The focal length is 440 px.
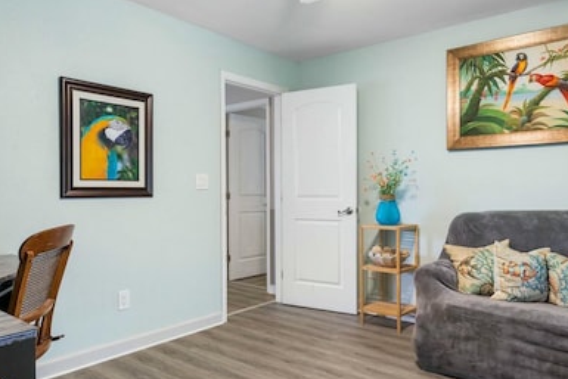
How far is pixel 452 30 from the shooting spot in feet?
11.8

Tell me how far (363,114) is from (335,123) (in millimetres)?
293

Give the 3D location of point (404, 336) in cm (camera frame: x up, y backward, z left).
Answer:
(-111, -339, -92)

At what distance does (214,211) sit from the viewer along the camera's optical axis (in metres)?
3.68

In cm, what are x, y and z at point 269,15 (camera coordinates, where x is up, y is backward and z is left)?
(129, -328, 11)

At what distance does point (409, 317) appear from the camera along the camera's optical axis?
3737mm

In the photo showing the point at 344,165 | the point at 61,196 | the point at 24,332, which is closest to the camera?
the point at 24,332

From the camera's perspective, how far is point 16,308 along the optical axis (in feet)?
5.33

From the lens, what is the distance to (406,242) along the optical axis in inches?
152

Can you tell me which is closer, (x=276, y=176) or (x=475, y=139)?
(x=475, y=139)

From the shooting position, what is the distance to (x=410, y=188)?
383cm

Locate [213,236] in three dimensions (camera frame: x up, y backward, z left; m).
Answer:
(-0.39, -3.67, 0.58)

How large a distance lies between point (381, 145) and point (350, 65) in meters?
0.84

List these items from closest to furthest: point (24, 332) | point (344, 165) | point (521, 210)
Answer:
point (24, 332) < point (521, 210) < point (344, 165)

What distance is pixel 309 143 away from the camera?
4195 millimetres

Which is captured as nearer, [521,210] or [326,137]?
[521,210]

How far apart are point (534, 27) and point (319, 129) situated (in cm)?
185

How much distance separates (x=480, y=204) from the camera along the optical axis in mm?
3489

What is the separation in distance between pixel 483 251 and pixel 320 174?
1598mm

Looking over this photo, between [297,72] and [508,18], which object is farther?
[297,72]

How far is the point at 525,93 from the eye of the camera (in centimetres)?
324

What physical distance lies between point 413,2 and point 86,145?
7.85 ft

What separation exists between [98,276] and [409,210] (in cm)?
251
